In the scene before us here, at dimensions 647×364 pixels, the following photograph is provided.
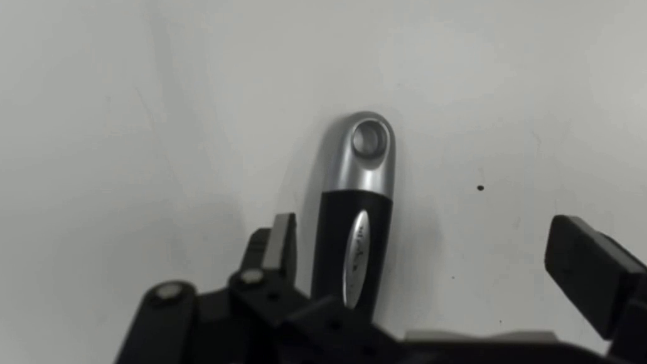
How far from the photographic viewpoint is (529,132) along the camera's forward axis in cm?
21.0

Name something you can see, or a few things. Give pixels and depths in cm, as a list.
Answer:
- ladle (354,212): 17.7 cm

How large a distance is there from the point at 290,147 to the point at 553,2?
0.448ft

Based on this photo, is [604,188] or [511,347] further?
[604,188]

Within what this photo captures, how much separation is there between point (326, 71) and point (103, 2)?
91 millimetres

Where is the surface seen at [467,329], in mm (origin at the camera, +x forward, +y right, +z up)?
(216, 68, -70)

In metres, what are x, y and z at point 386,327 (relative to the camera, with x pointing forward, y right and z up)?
(0.211, 0.029, -0.066)

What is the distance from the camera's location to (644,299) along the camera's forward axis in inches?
4.26

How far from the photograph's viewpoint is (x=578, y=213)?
8.57 inches

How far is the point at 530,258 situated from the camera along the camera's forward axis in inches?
8.53

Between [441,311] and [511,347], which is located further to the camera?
[441,311]

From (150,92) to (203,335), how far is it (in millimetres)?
115

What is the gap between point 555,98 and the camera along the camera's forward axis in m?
0.211

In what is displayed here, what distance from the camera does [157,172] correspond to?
19.0 centimetres

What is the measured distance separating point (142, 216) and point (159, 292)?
0.095 metres

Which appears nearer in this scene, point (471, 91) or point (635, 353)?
point (635, 353)

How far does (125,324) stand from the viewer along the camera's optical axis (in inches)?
7.66

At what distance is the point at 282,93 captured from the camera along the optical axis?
0.194 metres
